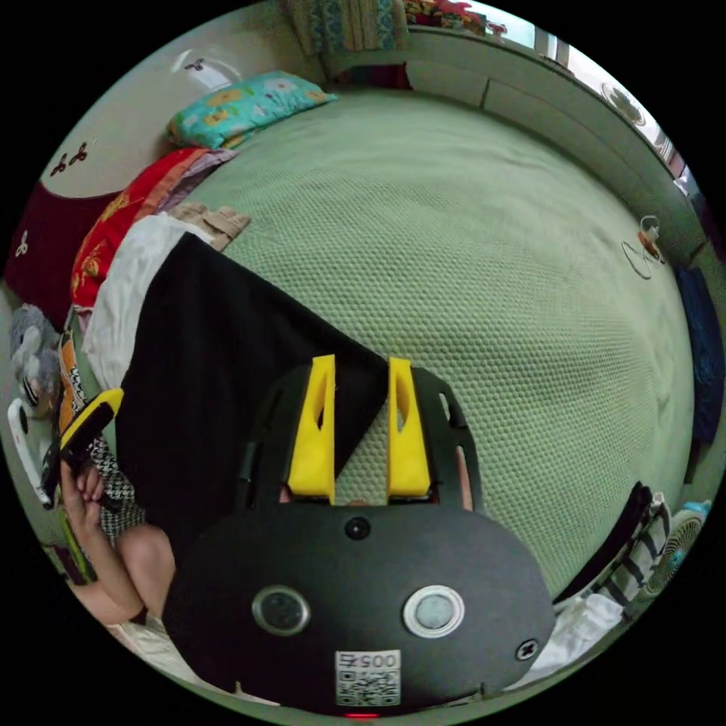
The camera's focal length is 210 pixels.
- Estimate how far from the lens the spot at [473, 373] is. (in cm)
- around 18.4 cm
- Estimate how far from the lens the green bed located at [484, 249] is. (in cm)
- around 21.1 cm
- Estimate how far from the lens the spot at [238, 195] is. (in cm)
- around 29.0 cm
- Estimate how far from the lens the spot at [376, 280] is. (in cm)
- around 21.2 cm
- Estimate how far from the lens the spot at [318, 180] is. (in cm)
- around 26.6 cm
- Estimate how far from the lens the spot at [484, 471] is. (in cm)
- around 16.8 cm
